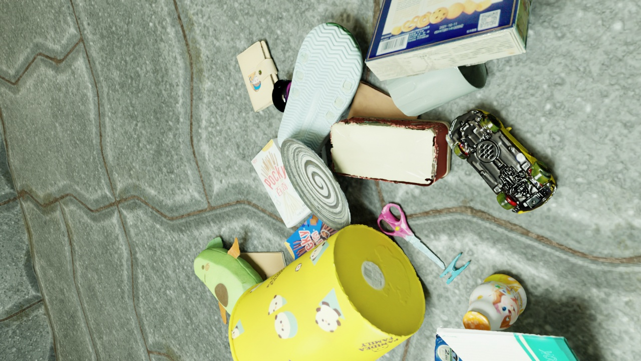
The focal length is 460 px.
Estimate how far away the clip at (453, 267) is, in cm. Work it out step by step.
Edge pixels: (446, 283), (469, 260)
Physical size ≈ 4.9 cm
Size in the image = √((469 - 446)² + (283 - 260)²) = 33 px
Depth = focal length · physical size / size in the image = 460 · 4.9 / 33 = 68.3 cm
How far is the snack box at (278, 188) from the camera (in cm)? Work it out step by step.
Edge pixels: (263, 146), (300, 222)
Physical size ≈ 16.2 cm
Size in the image = √((300 - 263)² + (222 - 146)²) = 85 px
Depth = focal length · physical size / size in the image = 460 · 16.2 / 85 = 87.7 cm
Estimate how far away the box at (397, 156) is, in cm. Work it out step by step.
Edge pixels: (329, 150), (450, 155)
Physical size ≈ 17.6 cm
Size in the image = √((450 - 329)² + (155 - 150)²) = 121 px
Depth = focal length · physical size / size in the image = 460 · 17.6 / 121 = 66.9 cm
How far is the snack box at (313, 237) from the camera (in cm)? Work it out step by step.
Edge pixels: (293, 259), (333, 229)
Physical size ≈ 9.4 cm
Size in the image = √((333 - 293)² + (259 - 229)²) = 50 px
Depth = focal length · physical size / size in the image = 460 · 9.4 / 50 = 86.5 cm
